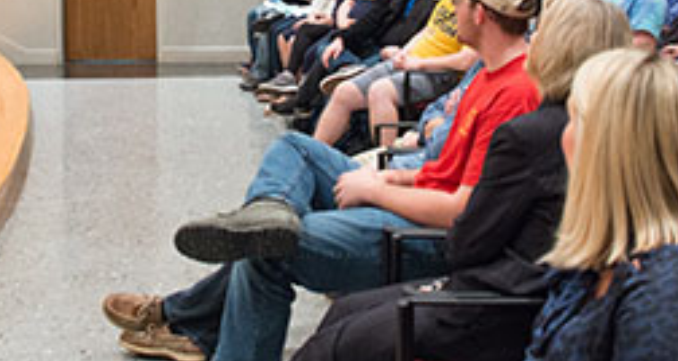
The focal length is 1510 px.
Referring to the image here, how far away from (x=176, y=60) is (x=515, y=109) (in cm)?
1027

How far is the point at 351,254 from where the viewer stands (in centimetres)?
366

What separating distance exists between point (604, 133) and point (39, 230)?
4150 millimetres

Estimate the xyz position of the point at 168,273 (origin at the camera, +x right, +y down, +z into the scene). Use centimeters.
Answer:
(-60, 33, 537)

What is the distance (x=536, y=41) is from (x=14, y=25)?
10.8 meters

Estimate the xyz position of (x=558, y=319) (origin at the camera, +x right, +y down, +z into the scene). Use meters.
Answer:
(0.35, 0.22, 2.38)

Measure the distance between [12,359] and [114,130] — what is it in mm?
4669

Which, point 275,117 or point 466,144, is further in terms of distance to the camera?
point 275,117

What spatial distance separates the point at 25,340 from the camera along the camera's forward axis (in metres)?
4.54

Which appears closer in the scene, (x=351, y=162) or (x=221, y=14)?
(x=351, y=162)

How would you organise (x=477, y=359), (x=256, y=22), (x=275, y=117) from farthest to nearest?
1. (x=256, y=22)
2. (x=275, y=117)
3. (x=477, y=359)

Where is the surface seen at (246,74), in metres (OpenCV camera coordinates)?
(-0.70, -0.81, 11.43)

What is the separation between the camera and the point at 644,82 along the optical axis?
2.26 meters

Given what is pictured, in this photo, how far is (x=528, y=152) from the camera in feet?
9.73

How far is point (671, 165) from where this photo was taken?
2280mm

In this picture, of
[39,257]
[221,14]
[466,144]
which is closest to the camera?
[466,144]

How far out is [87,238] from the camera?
5944 mm

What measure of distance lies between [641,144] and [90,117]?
24.9ft

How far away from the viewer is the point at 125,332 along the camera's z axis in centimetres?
441

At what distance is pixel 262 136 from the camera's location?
28.3 feet

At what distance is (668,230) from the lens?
7.37ft

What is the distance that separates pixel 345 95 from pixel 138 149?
1734mm

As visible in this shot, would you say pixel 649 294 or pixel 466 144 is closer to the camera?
pixel 649 294
